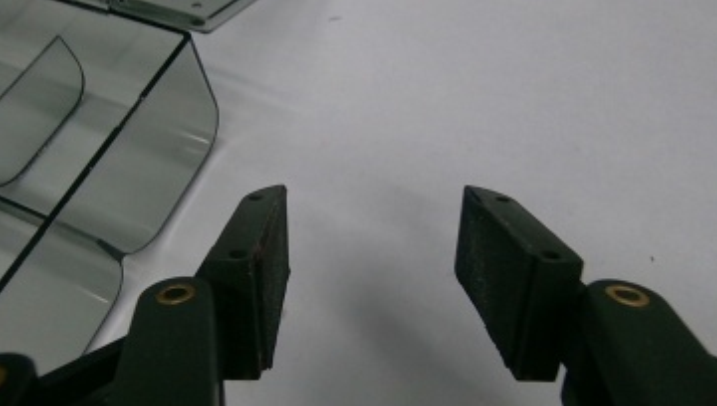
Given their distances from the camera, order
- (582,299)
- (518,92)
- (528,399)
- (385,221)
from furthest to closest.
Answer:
(518,92) → (385,221) → (528,399) → (582,299)

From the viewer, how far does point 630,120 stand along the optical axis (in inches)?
6.49

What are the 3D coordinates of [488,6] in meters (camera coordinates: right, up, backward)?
(0.056, 0.085, -0.189)

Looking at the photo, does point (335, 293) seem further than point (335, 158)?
No

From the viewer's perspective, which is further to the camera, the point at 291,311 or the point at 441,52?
the point at 441,52

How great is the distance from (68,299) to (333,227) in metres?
0.087

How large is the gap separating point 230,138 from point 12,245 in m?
0.080

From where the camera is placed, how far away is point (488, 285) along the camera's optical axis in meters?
0.086

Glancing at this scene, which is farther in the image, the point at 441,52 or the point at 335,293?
the point at 441,52

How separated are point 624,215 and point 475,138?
55 millimetres

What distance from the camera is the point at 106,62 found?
17.2cm

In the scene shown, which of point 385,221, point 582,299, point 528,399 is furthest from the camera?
point 385,221

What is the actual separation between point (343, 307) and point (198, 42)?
12.6 centimetres

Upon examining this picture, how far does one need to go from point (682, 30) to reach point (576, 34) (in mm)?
44

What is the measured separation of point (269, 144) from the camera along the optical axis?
0.157 m

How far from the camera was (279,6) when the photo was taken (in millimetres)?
187

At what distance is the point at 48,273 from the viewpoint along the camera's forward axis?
0.438 feet

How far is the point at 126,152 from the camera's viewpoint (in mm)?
154

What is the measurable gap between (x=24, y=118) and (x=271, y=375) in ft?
0.451

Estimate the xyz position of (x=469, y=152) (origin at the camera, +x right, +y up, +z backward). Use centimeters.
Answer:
(3.9, 1.8, -15.7)

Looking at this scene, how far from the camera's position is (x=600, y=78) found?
173 millimetres

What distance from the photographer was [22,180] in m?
0.148

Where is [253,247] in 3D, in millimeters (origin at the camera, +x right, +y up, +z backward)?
(-18, -8, -73)
